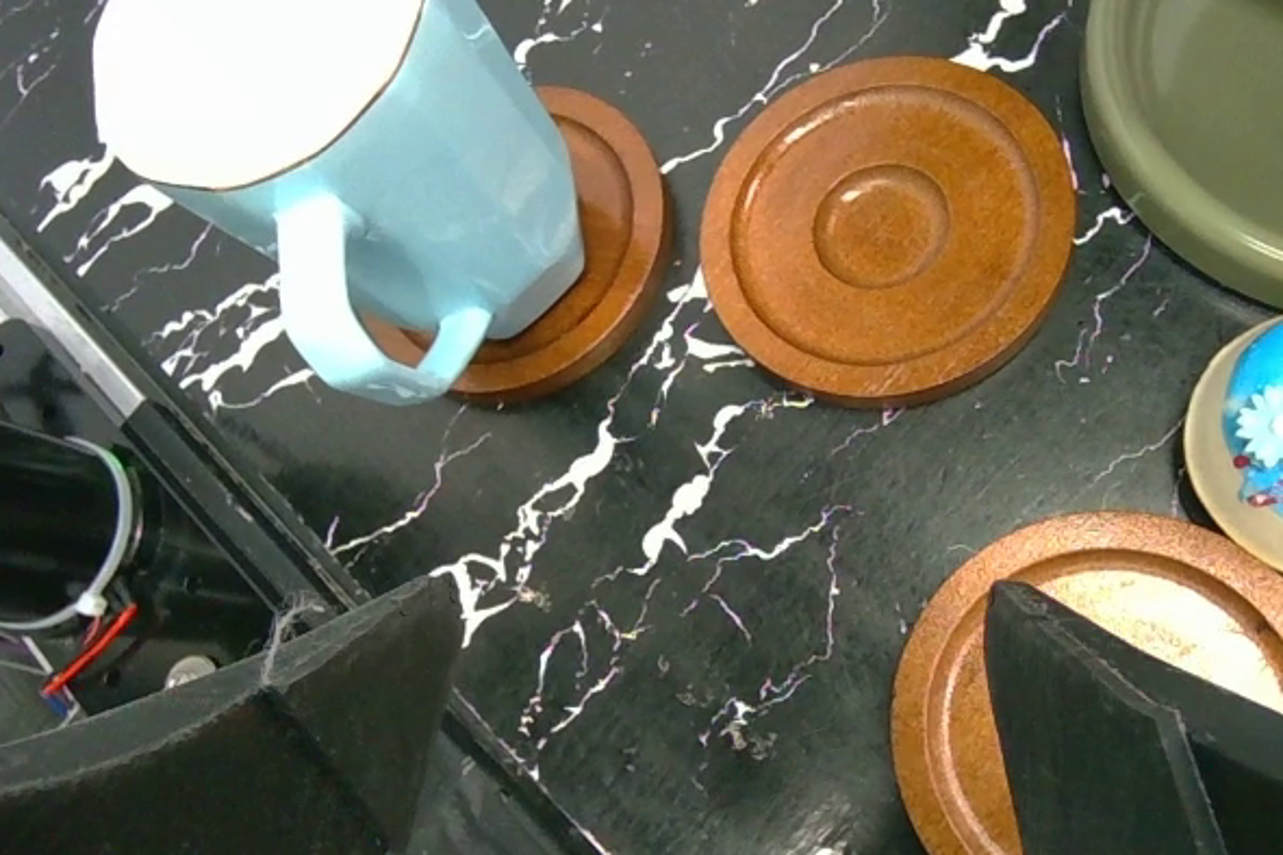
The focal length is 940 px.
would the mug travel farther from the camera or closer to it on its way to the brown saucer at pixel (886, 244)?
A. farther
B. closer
A

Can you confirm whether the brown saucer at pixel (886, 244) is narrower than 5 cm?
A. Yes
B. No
B

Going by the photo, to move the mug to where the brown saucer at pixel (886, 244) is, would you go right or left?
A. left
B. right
B

